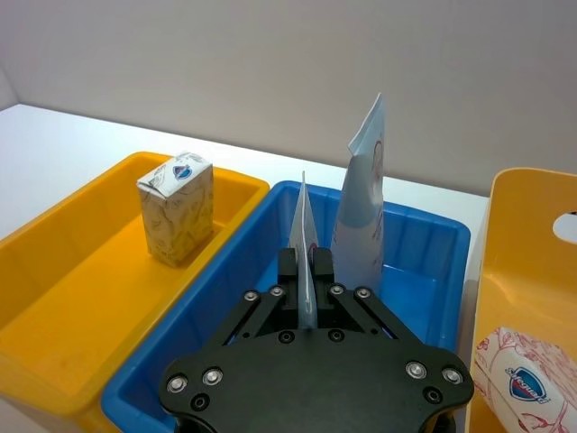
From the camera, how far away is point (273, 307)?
14.5 centimetres

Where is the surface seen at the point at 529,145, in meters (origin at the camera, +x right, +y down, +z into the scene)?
(0.252, -0.073, 0.369)

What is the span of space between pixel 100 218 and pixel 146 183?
112 millimetres

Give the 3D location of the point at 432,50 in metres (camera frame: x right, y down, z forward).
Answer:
(0.140, -0.162, 0.345)

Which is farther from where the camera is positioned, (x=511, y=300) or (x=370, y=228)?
(x=511, y=300)

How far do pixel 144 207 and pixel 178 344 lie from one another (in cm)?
12.3

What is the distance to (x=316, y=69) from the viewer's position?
0.409 metres

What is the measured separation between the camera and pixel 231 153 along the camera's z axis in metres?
0.526

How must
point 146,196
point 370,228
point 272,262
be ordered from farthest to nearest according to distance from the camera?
point 272,262, point 146,196, point 370,228

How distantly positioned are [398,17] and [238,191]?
0.752 feet

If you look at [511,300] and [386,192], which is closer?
[511,300]

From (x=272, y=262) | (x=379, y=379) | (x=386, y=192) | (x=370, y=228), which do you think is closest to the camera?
(x=379, y=379)

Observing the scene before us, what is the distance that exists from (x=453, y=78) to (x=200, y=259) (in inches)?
11.83

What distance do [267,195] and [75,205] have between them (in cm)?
18.0

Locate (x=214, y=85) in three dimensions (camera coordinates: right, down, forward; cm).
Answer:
(-10.3, -17.7, 48.3)

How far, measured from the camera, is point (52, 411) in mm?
189

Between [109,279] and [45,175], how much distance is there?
10.29 inches

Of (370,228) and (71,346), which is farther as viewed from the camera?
(71,346)

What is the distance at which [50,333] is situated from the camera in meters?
0.295

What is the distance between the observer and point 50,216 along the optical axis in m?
0.311

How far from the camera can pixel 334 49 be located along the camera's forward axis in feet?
1.263

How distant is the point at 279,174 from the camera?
482 millimetres

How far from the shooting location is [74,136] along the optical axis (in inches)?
22.82
